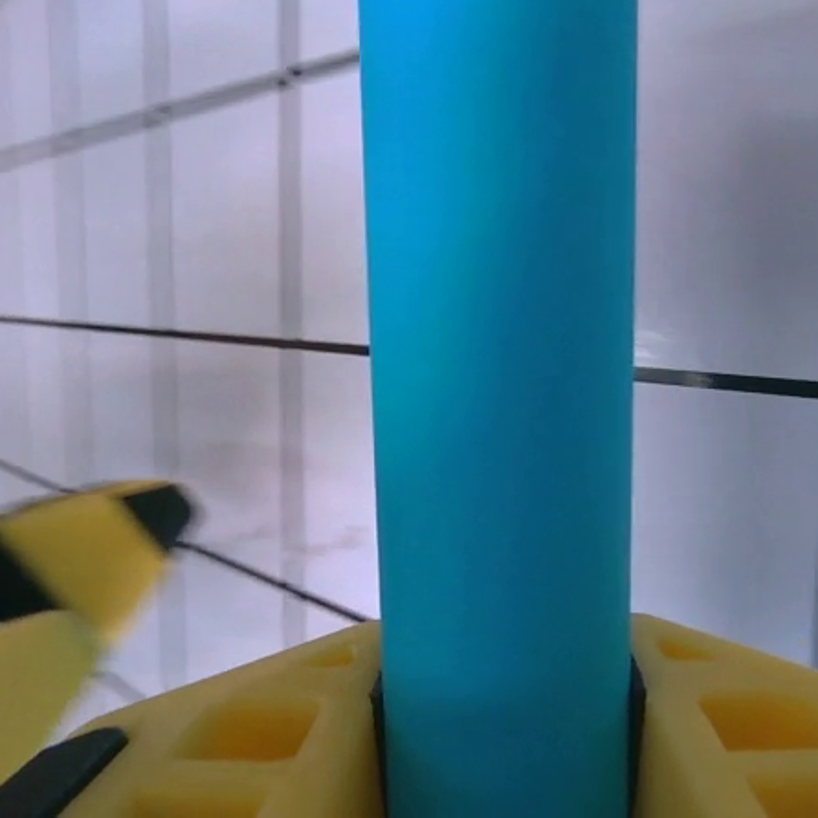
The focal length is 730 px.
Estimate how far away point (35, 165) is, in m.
0.42
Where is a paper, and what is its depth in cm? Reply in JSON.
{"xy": [501, 305], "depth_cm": 6.4}
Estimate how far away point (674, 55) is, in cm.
17.7
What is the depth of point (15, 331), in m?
0.46
